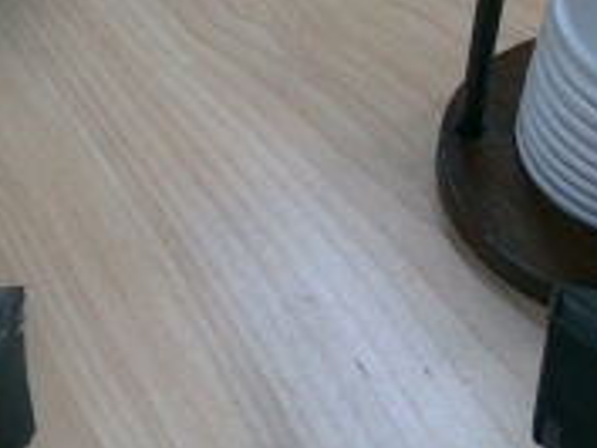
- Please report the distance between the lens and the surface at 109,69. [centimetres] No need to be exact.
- 27 centimetres.
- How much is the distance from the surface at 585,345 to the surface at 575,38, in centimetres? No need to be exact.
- 11 centimetres.
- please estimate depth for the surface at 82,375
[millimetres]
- 196 millimetres.
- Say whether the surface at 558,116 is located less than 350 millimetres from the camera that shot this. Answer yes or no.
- Yes.
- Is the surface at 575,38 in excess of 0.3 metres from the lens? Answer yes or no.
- No.
